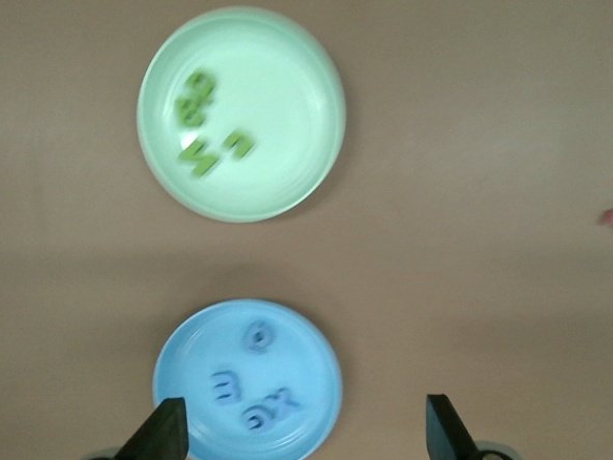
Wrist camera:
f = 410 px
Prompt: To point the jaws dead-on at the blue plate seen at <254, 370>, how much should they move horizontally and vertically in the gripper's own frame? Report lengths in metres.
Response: left: 0.075 / down: 0.101

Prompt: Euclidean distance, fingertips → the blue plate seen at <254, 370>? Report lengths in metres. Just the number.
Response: 0.302

